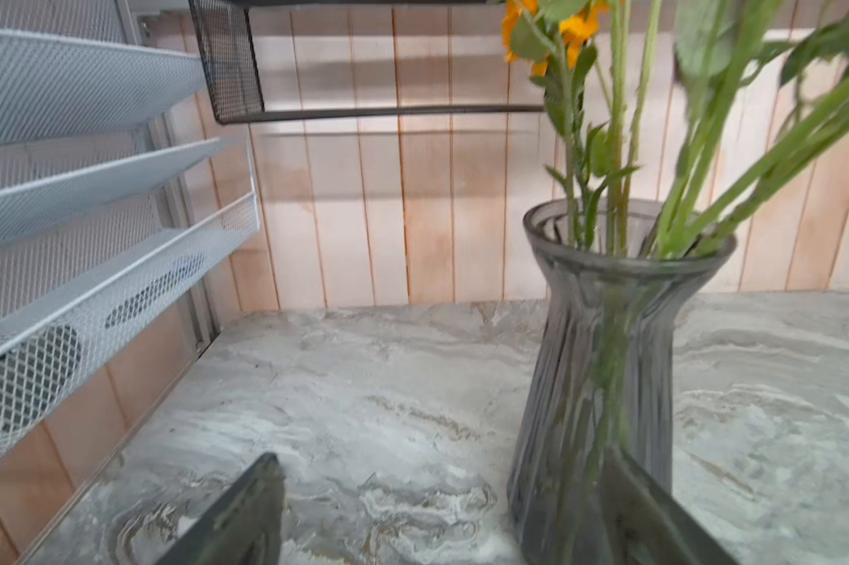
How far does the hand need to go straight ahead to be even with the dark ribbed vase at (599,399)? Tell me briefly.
Approx. 3.2 inches.
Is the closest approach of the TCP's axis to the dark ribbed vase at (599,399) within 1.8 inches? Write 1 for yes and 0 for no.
0
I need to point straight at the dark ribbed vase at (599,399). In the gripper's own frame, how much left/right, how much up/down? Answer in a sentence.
It's 3.1 inches to the right and 2.7 inches down in the gripper's frame.
